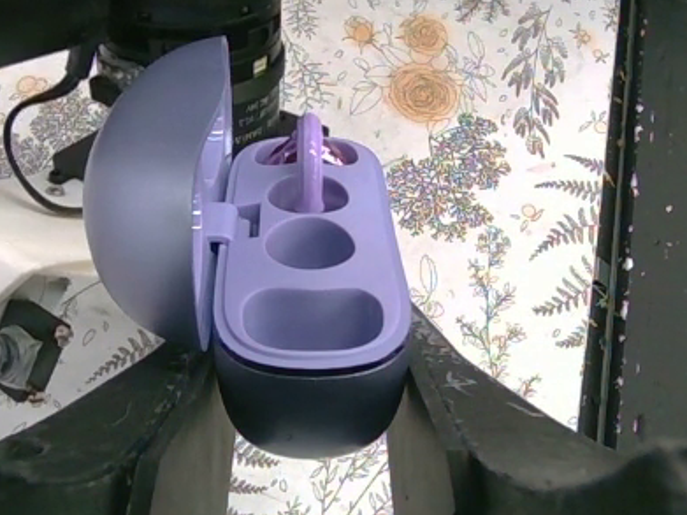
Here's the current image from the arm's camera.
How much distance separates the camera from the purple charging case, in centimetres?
10.5 cm
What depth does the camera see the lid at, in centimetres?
10.4 cm
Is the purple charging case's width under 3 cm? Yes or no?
No
